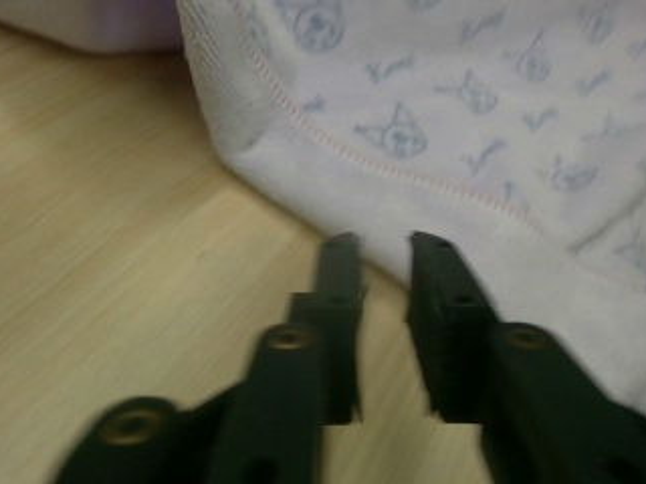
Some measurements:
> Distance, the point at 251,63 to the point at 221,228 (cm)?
5.7 centimeters
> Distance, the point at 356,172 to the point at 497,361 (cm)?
10.3 centimeters
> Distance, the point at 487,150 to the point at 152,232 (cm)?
14.5 centimeters
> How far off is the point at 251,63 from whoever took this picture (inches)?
5.9 inches
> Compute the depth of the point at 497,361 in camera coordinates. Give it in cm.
6.6 centimeters
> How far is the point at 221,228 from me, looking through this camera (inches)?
5.7 inches
